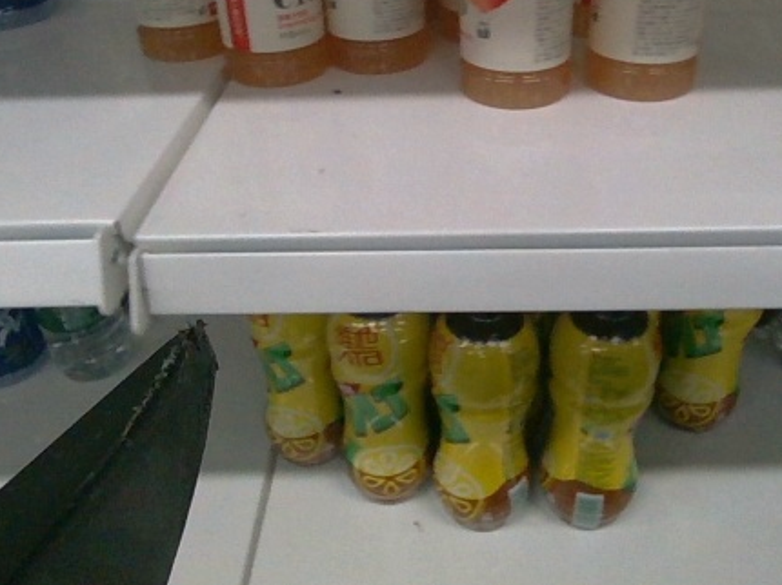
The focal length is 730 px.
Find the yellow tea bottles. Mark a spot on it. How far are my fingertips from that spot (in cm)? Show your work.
Where the fingertips would meet: at (510, 360), depth ≈ 10.0 cm
Yellow tea bottles: at (484, 424), depth ≈ 44.3 cm
Forward = object depth − fingertip depth = 44.3 − 10.0 = 34.3 cm
Right of the fingertips ≈ 1.4 cm
Down from the fingertips ≈ 11.7 cm
Straight-line distance = √(forward² + right² + down²) = √(34.3² + 1.4² + 11.7²) = 36.3 cm
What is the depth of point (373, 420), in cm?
47.3
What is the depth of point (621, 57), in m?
0.401
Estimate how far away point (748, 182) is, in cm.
33.6
